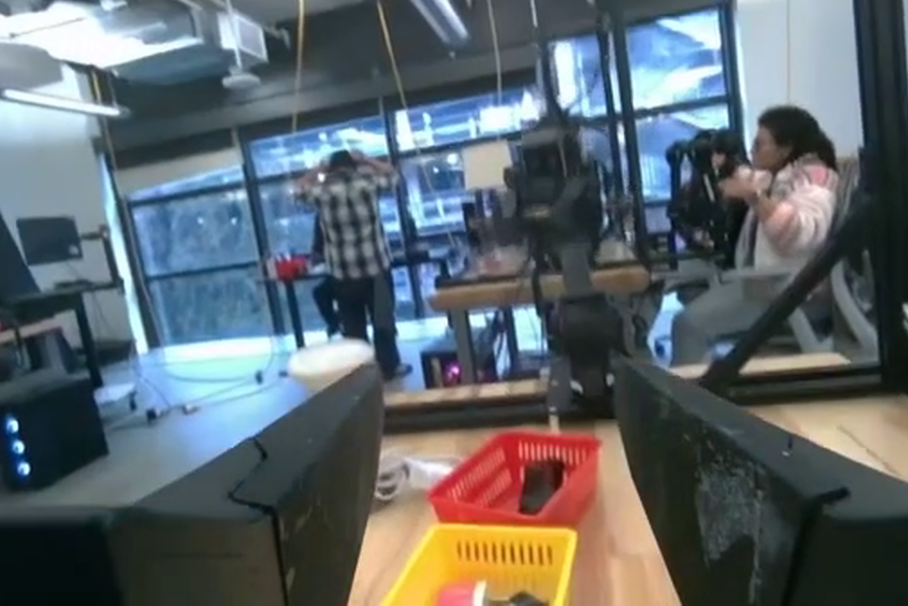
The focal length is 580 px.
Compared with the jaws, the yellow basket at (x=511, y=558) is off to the right.
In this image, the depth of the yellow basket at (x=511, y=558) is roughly 430 millimeters.
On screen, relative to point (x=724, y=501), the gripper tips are higher.
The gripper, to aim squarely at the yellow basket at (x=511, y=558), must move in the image down.
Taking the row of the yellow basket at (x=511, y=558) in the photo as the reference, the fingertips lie above it.
